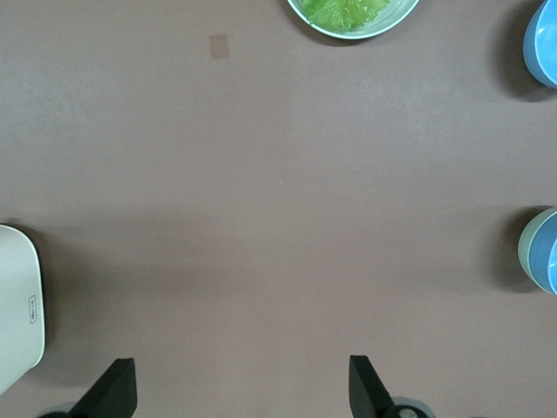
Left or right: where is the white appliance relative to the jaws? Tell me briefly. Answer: Looks like left.
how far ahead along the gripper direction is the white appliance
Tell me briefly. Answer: 290 mm more.
